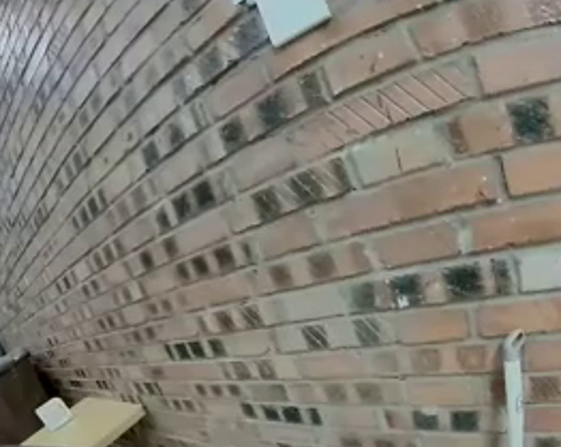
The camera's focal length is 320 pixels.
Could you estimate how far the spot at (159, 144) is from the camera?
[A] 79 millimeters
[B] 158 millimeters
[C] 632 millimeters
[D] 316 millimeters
[C] 632 millimeters

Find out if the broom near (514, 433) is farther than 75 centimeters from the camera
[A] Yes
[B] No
[B] No

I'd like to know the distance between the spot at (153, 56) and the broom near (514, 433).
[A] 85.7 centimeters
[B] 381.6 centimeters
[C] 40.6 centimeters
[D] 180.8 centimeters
[A] 85.7 centimeters

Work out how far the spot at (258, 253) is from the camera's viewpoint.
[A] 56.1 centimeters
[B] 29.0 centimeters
[A] 56.1 centimeters

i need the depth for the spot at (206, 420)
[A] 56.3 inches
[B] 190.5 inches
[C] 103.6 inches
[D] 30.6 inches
[D] 30.6 inches

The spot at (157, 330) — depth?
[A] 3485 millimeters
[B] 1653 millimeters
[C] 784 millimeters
[C] 784 millimeters

